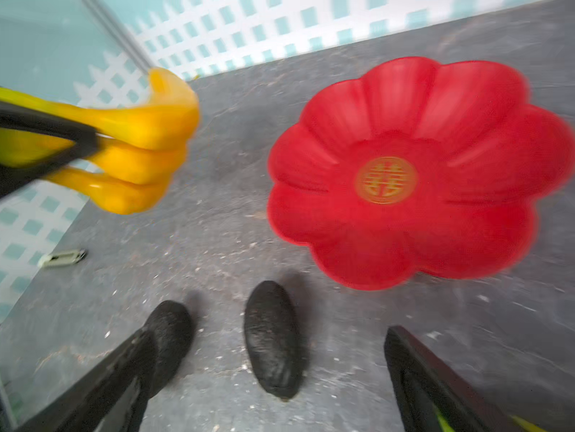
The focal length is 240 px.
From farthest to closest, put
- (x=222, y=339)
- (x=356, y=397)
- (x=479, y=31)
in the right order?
(x=479, y=31)
(x=222, y=339)
(x=356, y=397)

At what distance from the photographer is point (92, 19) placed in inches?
22.87

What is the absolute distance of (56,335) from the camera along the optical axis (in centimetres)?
38.7

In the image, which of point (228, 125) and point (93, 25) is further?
point (93, 25)

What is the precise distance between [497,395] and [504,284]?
0.075m

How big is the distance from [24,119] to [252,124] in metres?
0.340

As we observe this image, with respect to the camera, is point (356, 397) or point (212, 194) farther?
point (212, 194)

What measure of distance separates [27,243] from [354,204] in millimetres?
756

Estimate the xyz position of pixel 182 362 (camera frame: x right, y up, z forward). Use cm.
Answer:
(-12.4, -15.9, 28.1)

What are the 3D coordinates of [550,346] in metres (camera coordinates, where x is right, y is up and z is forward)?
(0.180, -0.083, 0.183)

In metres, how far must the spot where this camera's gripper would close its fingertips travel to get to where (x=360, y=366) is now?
0.158

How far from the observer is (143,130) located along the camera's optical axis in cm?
16.7

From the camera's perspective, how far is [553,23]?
0.293 m

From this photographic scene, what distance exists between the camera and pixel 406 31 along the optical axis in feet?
1.265

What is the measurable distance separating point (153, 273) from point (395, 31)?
0.559 meters

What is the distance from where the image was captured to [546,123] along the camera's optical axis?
0.648 feet

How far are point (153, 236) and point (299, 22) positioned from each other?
18.66 inches

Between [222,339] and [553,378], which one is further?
[222,339]

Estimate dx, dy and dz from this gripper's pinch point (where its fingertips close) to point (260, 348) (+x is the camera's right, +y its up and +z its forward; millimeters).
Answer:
(-16, -58, 113)

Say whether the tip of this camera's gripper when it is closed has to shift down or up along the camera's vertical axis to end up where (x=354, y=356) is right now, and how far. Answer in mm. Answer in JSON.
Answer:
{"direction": "down", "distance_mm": 68}

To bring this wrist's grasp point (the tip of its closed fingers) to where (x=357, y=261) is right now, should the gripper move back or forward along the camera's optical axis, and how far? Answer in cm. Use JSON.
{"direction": "forward", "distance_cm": 13.0}

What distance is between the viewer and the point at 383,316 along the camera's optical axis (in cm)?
22.6

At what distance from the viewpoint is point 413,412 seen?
83 millimetres

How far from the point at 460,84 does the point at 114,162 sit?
1.083 ft

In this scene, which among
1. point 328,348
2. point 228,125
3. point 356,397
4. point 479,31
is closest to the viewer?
point 356,397

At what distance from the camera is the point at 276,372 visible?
205mm

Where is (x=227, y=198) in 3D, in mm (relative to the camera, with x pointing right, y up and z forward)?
(-95, 26, 374)
